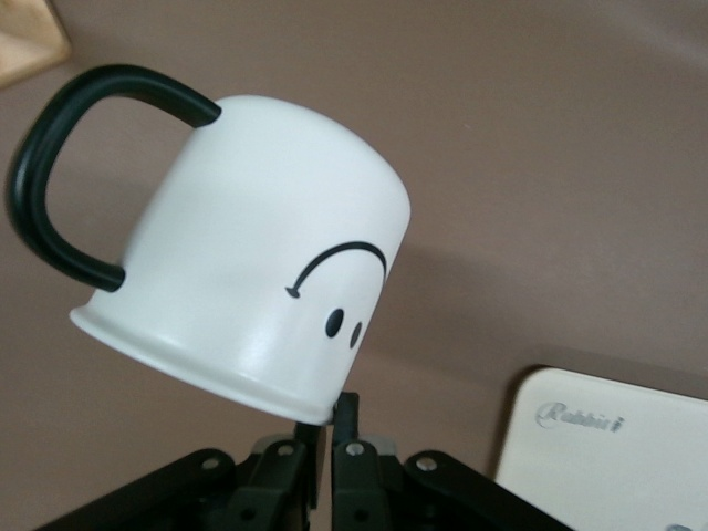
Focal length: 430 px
Question: Would the cup at (241, 292) go between two walls 70 millimetres apart? (Y/N)
Answer: N

